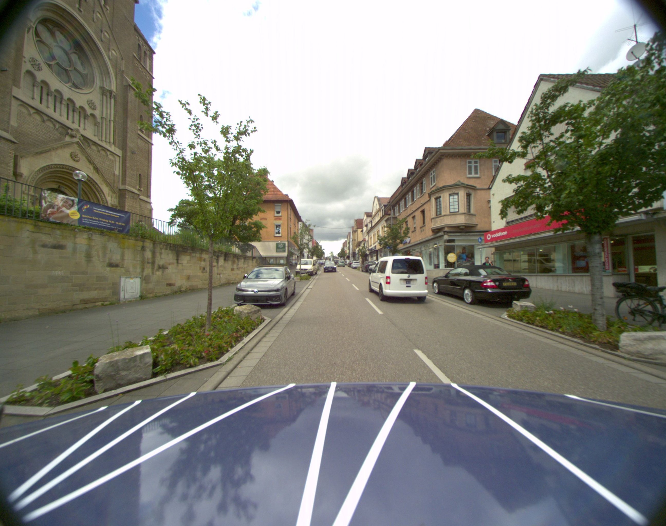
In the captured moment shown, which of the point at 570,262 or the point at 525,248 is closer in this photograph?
the point at 570,262

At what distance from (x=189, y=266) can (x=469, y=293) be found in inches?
503

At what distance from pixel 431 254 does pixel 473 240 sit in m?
3.98

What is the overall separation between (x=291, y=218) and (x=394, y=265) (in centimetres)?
3324

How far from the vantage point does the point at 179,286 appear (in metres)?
11.3

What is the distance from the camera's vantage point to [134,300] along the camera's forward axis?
29.6ft

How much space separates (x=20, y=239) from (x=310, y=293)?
9.96 m

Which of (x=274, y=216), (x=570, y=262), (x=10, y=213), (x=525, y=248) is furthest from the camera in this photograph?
(x=274, y=216)

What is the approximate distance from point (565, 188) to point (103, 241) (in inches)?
506

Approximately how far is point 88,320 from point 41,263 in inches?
76.5

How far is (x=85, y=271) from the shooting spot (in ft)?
24.4

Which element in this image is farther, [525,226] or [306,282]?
[306,282]

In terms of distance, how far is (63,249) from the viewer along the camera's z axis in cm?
689

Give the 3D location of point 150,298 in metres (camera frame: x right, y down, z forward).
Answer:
(-7.64, 1.37, 9.73)

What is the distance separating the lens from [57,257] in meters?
6.74

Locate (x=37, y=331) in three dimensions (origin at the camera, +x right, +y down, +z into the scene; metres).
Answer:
(-7.09, 1.57, 5.59)

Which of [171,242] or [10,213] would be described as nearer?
[10,213]

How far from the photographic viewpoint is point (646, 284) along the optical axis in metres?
10.9

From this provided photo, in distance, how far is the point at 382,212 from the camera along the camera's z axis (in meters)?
40.8

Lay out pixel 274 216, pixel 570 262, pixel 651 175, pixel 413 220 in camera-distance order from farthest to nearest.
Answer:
pixel 274 216 → pixel 413 220 → pixel 570 262 → pixel 651 175

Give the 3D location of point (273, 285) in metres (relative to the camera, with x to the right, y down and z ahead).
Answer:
(-2.18, 0.72, 8.37)

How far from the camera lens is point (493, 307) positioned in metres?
8.51

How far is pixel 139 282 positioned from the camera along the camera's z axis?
364 inches
